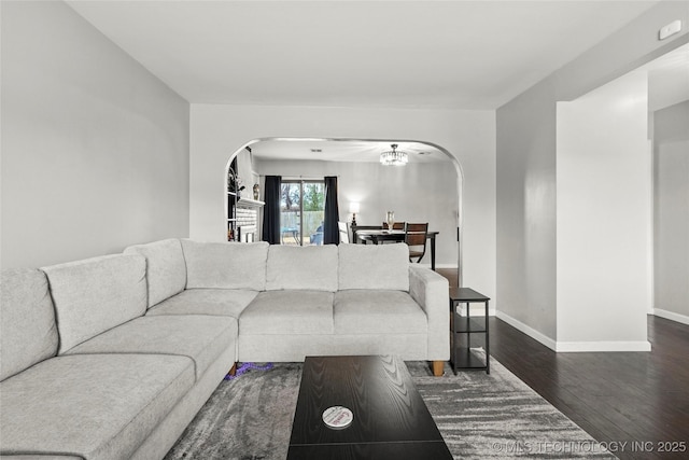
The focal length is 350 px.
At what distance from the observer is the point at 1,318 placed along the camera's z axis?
1.37 m

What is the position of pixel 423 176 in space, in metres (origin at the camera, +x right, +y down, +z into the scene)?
(1.85, -1.26, 8.30)

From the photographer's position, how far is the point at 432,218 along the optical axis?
830 centimetres

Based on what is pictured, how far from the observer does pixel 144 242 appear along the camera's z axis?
3113 millimetres

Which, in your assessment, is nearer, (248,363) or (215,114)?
(248,363)

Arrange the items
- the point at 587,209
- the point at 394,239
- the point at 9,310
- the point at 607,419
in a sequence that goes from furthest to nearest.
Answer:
the point at 394,239 > the point at 587,209 > the point at 607,419 > the point at 9,310

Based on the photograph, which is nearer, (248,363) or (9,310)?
(9,310)

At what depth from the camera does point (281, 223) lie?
847 cm

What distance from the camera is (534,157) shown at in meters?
3.41

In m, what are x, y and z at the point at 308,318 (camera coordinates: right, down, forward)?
(-0.25, 0.62, 2.48)

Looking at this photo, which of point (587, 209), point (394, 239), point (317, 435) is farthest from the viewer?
point (394, 239)

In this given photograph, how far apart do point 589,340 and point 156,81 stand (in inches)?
179

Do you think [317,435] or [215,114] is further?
[215,114]

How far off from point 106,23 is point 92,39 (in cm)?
15

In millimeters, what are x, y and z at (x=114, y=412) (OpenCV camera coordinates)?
(-758, 600, 1169)

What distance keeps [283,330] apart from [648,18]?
307 cm

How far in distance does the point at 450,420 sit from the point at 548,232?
205 centimetres

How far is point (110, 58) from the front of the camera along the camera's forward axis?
263cm

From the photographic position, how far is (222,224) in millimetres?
4133

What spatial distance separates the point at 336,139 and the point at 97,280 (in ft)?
9.68

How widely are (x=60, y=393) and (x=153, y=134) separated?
2607 mm

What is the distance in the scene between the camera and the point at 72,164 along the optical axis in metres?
2.25

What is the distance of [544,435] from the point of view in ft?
5.87
